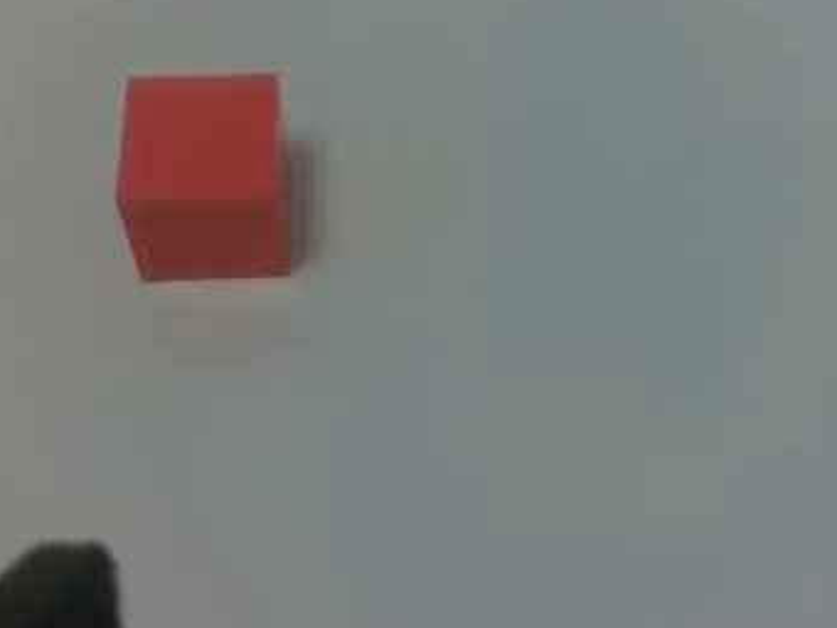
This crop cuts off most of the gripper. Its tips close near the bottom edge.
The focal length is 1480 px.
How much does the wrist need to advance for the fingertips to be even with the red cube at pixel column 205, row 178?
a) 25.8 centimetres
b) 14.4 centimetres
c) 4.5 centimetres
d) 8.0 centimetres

a

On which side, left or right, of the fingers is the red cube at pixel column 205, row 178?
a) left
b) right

a

